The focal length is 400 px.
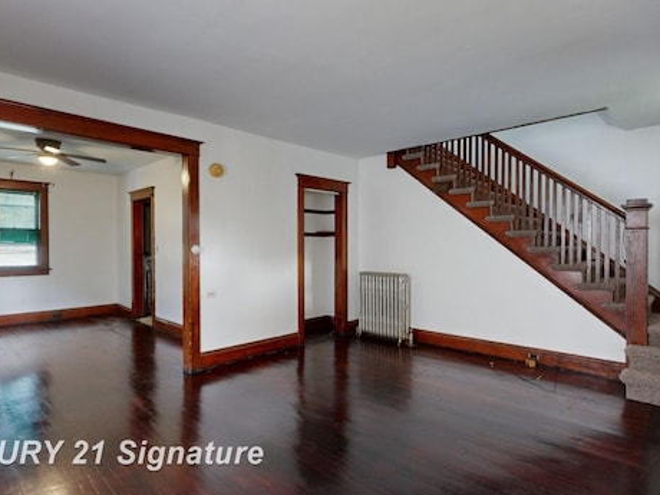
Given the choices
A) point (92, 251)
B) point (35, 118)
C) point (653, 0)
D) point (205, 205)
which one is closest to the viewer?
point (653, 0)

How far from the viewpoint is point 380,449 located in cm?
263

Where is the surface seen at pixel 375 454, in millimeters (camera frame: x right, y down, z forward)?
(292, 1341, 2578)

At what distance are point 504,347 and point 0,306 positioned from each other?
24.7 ft

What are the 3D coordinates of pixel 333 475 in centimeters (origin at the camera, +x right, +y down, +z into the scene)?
(2, 135, 234)

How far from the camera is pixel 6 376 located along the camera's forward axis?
3989mm

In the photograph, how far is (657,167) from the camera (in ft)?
14.8

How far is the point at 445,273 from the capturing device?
5225 mm

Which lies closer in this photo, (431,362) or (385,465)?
(385,465)

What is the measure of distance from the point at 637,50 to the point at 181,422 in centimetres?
421

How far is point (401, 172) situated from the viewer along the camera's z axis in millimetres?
5674

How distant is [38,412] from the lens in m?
3.17

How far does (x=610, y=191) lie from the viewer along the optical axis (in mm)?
4813

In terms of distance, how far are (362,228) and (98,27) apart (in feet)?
14.3

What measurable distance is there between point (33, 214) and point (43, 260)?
0.80m

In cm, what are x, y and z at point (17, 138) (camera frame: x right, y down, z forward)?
(-381, -133, 483)

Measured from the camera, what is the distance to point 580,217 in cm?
422

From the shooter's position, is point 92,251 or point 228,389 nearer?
point 228,389

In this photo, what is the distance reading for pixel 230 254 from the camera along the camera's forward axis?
4546 millimetres

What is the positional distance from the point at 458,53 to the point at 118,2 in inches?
82.7

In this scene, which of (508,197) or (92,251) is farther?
(92,251)

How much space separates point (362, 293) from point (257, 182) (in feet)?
7.38

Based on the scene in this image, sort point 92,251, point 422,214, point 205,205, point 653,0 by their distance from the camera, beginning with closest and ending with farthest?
1. point 653,0
2. point 205,205
3. point 422,214
4. point 92,251
